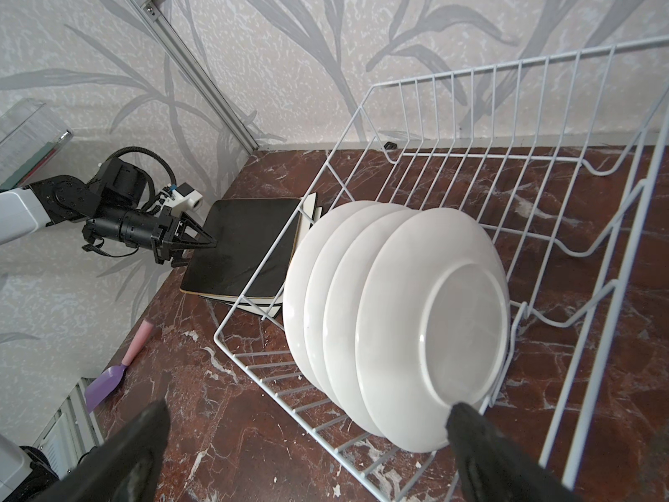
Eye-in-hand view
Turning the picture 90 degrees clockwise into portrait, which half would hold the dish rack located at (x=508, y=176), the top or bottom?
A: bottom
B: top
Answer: A: bottom
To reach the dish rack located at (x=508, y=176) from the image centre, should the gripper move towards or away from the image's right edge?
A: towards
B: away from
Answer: A: towards
